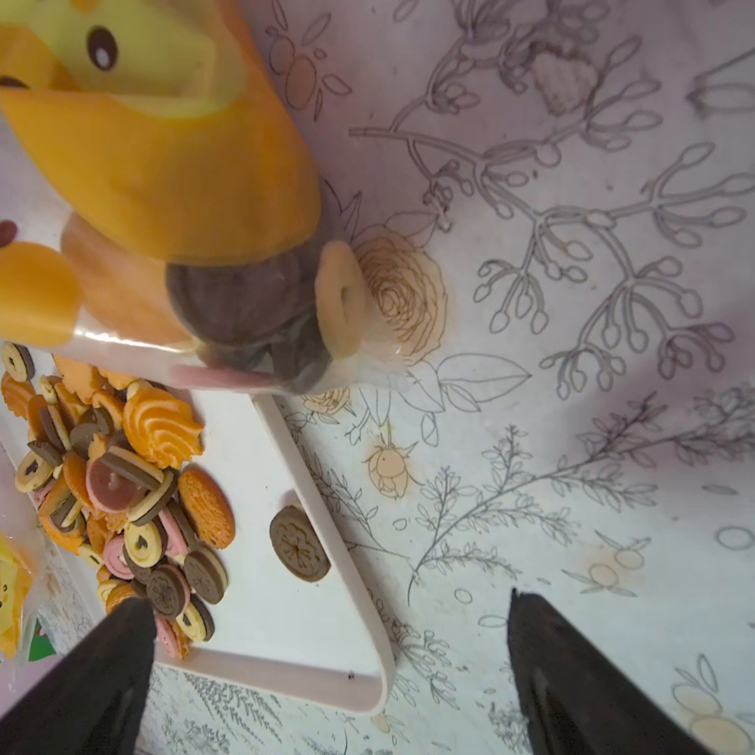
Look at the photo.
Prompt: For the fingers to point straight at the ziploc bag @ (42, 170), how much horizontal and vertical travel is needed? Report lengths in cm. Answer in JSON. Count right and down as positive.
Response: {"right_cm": -6.2, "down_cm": -8.4}

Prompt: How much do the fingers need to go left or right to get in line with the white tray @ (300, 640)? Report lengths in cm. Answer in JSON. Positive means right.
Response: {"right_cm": -1.6}

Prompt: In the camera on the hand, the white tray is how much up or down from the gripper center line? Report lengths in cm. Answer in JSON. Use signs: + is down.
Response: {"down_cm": 12.5}

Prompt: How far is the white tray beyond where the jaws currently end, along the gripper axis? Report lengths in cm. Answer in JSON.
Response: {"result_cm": 8.1}

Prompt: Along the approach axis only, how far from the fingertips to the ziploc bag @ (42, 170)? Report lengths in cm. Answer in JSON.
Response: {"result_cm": 3.7}

